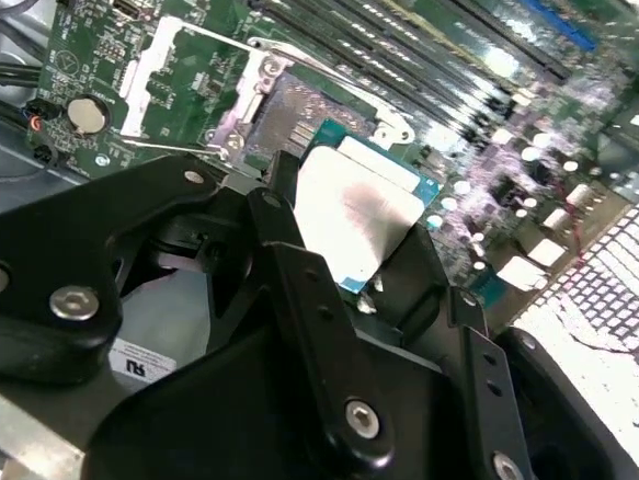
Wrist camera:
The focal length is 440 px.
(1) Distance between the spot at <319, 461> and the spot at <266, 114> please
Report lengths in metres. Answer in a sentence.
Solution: Taking depth into account, the spot at <319, 461> and the spot at <266, 114> are 0.206 metres apart.
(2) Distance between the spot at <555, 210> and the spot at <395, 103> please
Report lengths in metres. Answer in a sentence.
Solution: Taking depth into account, the spot at <555, 210> and the spot at <395, 103> are 0.115 metres apart.
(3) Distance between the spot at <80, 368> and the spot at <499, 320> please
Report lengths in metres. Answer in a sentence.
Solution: Taking depth into account, the spot at <80, 368> and the spot at <499, 320> are 0.267 metres apart.
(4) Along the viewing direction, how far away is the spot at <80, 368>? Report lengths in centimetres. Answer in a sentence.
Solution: The spot at <80, 368> has a depth from the camera of 6.2 centimetres.
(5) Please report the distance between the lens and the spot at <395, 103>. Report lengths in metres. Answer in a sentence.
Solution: The spot at <395, 103> appears at a camera distance of 0.237 metres.
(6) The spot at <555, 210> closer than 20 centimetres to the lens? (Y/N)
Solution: N
